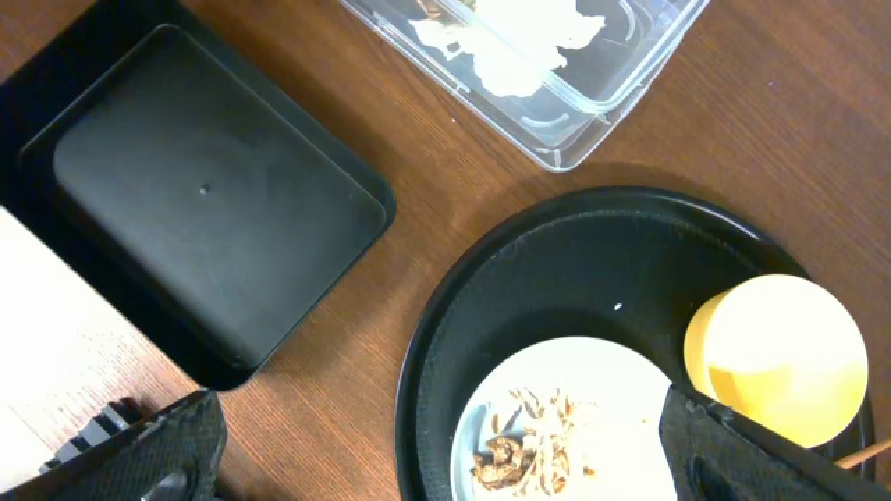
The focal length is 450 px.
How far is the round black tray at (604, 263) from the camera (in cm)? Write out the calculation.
Physical size ≈ 31.0 cm
Edge pixels: (397, 399), (749, 227)
Apparent size = √((749 - 397)² + (399 - 227)²) = 392 px
Distance from the camera = focal length · physical size / apparent size = 450 · 31.0 / 392 = 35.6 cm
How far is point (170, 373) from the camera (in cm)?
33.3
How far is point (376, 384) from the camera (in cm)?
34.3
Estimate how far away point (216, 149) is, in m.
0.355
